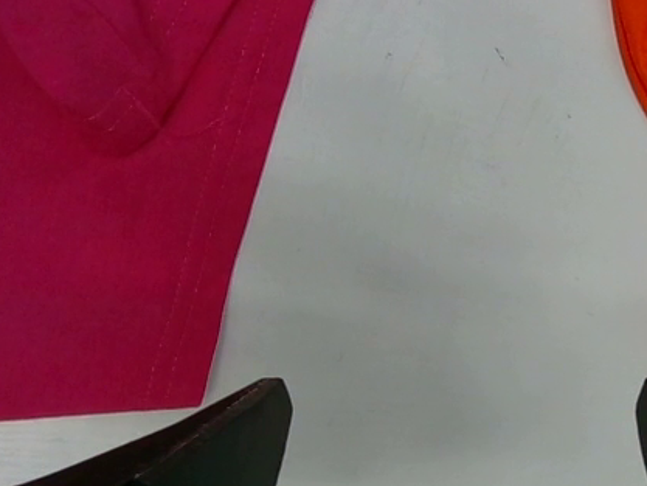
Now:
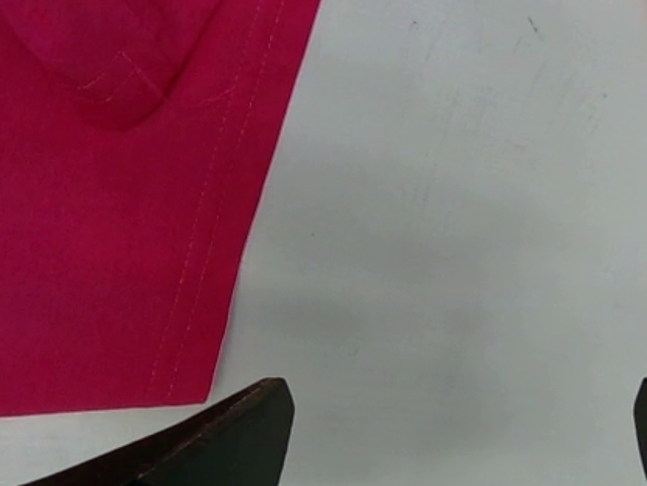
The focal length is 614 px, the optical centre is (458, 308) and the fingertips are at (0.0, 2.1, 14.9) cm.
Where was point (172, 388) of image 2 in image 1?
[169, 392]
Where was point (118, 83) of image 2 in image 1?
[119, 114]
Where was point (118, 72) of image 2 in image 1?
[119, 105]
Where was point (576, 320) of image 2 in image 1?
[553, 328]
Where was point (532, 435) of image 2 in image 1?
[518, 437]
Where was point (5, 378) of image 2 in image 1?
[14, 384]
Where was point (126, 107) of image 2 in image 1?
[126, 136]
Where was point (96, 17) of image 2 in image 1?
[99, 58]
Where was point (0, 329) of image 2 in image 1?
[11, 340]
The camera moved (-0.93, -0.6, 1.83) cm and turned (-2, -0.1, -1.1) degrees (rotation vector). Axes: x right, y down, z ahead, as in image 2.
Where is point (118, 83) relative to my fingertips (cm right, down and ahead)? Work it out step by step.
Same point in image 1: (119, 114)
Lens distortion: small
With the camera's turn undone = (119, 114) rotated by (2, 0.1, 1.1) degrees = (120, 84)
Parallax in x = 120 - 118 = 2 px, too small to triangulate
Depth: about 17.8 cm
Right of the camera: about -10.0 cm
Down from the camera: about -6.6 cm
From the fingertips = (right, down, depth) - fingertips = (-10.0, -6.6, 17.8) - (0.0, 2.1, 14.9) = (-10.0, -8.7, 2.9) cm
If I closed now, would that point be between the fingertips? no
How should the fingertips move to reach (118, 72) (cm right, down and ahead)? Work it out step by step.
Same point in image 1: (119, 105)
Lens distortion: small
With the camera's turn undone = (119, 105) rotated by (2, 0.1, 1.1) degrees = (120, 75)
Parallax in y = 75 - 72 = 3 px, too small to triangulate
Depth: about 17.7 cm
Right of the camera = (x - centre x) * depth / focal length = (118 - 458) * 17.7 / 614 = -9.8 cm
Down from the camera = (y - centre y) * depth / focal length = (72 - 308) * 17.7 / 614 = -6.8 cm
From the fingertips = (right, down, depth) - fingertips = (-9.8, -6.8, 17.7) - (0.0, 2.1, 14.9) = (-9.8, -8.9, 2.8) cm
If I closed now, would that point be between the fingertips? no
